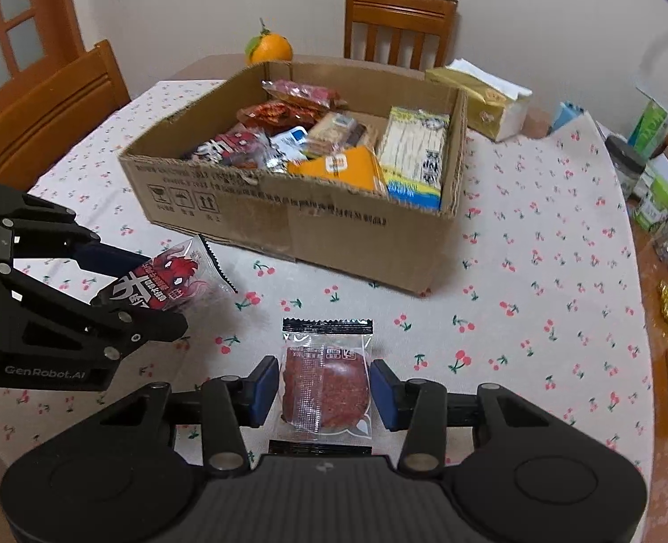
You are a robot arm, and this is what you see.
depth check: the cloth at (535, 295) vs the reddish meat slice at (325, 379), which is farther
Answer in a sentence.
Of the two, the cloth at (535, 295) and the reddish meat slice at (325, 379), the farther is the cloth.
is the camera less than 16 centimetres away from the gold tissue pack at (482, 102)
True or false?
False.
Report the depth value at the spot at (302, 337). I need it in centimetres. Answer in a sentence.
The range from the camera to the spot at (302, 337) is 15.4 centimetres.
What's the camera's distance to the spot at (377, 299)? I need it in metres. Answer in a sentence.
The z-distance from the camera to the spot at (377, 299) is 0.230 metres.
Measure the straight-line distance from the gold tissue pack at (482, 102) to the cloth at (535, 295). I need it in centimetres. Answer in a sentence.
A string stretched from the gold tissue pack at (482, 102) to the cloth at (535, 295) would measure 26.4 centimetres.
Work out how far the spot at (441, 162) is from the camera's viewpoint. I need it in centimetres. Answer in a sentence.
The estimated depth of the spot at (441, 162) from the camera is 28.1 centimetres.
